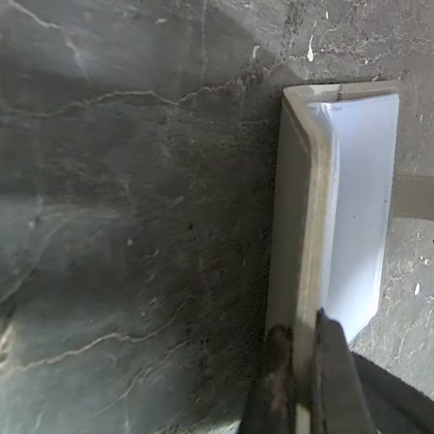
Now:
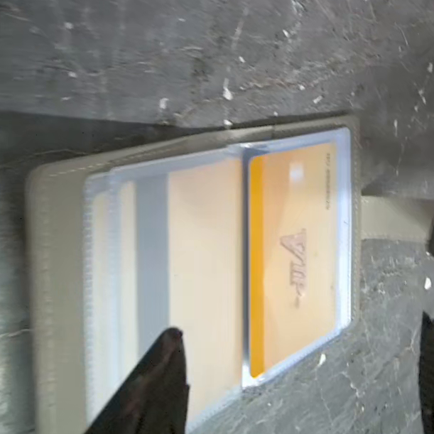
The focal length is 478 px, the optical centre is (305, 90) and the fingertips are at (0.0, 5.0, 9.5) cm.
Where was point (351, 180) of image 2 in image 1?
[393, 165]
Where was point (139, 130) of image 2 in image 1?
[228, 81]
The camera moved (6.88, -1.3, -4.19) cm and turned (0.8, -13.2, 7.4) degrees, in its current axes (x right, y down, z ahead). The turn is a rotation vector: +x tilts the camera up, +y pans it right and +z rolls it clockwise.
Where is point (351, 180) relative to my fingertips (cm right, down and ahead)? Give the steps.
In image 1: (393, 165)
Lens distortion: small
With the camera's turn undone = (393, 165) rotated by (-0.8, 13.2, -7.4) degrees = (525, 157)
Shift in x = 525 - 351 = 174 px
Pixels from centre = 525 - 305 = 220 px
Depth = (focal length · move right - pixels from centre · move ahead) / shift = (478 · 6.88 - 220 · (-4.19)) / 174 = (3288.64 - (-921.8)) / 174 = 4210.44 / 174 = 24.2 cm
Right of the camera ≈ 2.3 cm
Down from the camera ≈ 4.3 cm
Offset = (right, down, depth) - fingertips = (2.3, 4.3, 24.2) - (0.0, 5.0, 9.5) = (2.3, -0.7, 14.7) cm
Would closing now pinch that exact spot? no
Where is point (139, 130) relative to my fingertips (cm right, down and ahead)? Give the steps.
In image 1: (228, 81)
Lens distortion: small
With the camera's turn undone = (228, 81) rotated by (-0.8, 13.2, -7.4) degrees = (338, 91)
Shift in x = 338 - 139 = 199 px
Pixels from centre = 338 - 305 = 33 px
Depth = (focal length · move right - pixels from centre · move ahead) / shift = (478 · 6.88 - 33 · (-4.19)) / 199 = (3288.64 - (-138.27)) / 199 = 3426.91 / 199 = 17.2 cm
Right of the camera = (x - centre x) · depth / focal length = (139 - 305) · 17.2 / 478 = -6.0 cm
Down from the camera = (y - centre y) · depth / focal length = (130 - 90) · 17.2 / 478 = 1.4 cm
Offset = (right, down, depth) - fingertips = (-6.0, 1.4, 17.2) - (0.0, 5.0, 9.5) = (-6.0, -3.6, 7.7) cm
Would closing now pinch that exact spot? no
